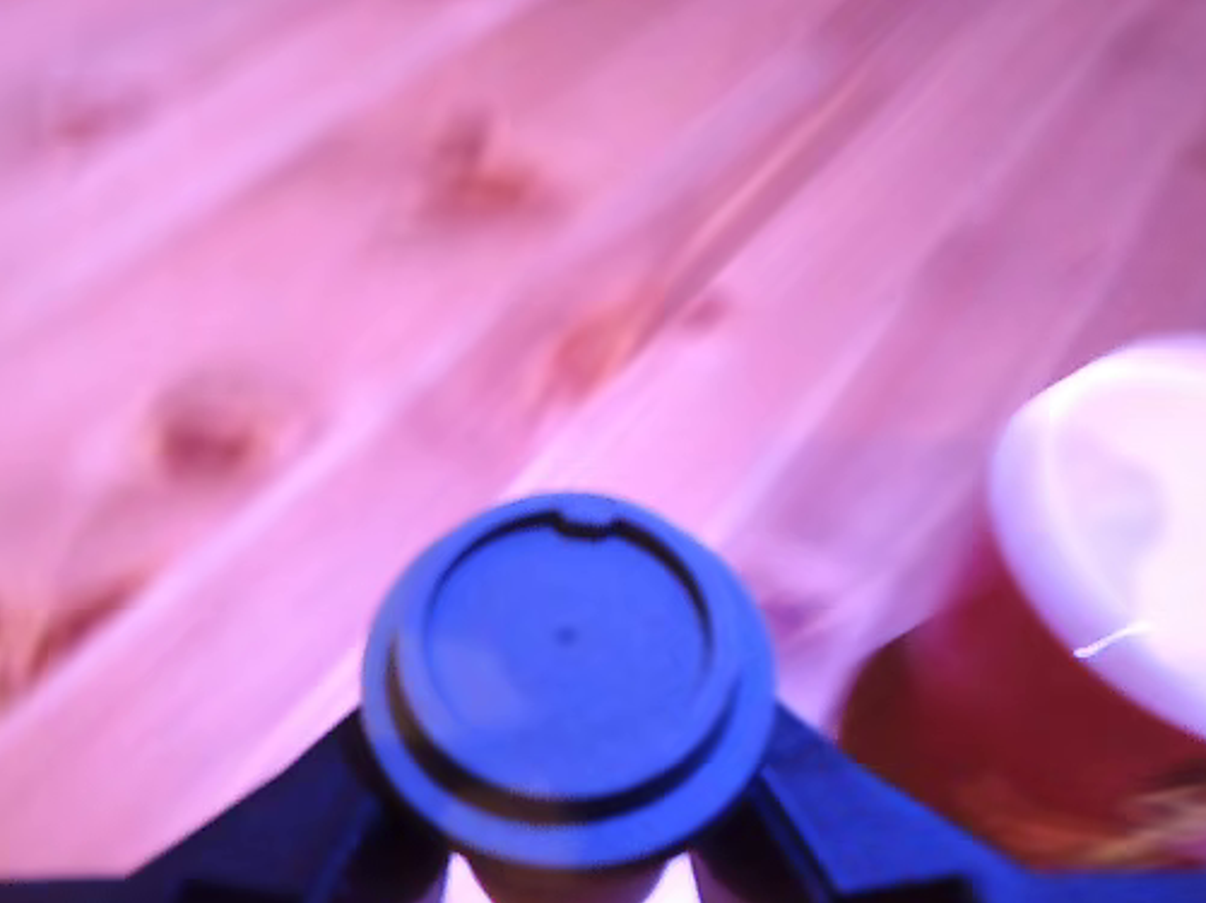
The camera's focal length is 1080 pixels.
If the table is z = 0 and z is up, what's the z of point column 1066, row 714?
around 61 millimeters

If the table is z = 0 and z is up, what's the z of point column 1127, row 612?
around 84 millimeters

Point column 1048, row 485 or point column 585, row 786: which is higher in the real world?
point column 585, row 786

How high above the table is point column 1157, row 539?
around 82 millimeters

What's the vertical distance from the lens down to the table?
around 232 millimeters

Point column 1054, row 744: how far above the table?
around 51 millimeters

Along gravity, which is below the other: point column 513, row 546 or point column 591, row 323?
point column 591, row 323

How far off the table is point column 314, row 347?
around 0 millimeters

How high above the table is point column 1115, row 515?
around 82 millimeters

